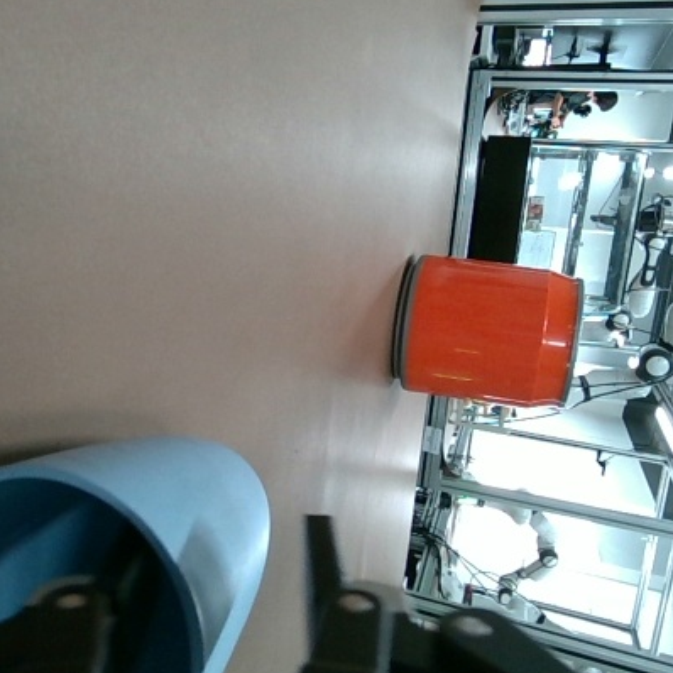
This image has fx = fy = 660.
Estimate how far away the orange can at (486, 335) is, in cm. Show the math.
Actual size ~ 16.4 cm
Endpoints: (477, 400), (496, 264)
Apparent size = sqrt((496 - 477)**2 + (400 - 264)**2) = 137 px
Distance from the camera = focal length * actual size / apparent size = 660 * 16.4 / 137 = 79.0 cm
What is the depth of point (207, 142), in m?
0.274
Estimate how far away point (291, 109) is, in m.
0.363
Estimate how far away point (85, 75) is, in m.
0.195
